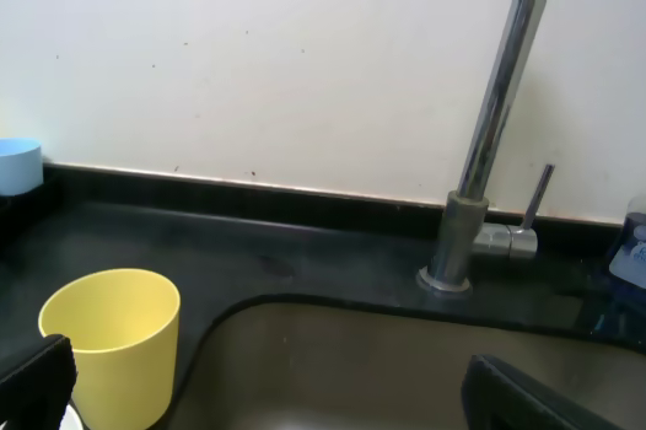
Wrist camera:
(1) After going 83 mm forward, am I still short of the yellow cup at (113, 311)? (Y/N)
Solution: Y
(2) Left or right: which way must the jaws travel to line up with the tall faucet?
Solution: right
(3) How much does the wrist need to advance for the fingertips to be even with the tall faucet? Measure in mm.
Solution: 253 mm
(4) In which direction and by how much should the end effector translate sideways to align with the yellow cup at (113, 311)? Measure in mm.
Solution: left 114 mm
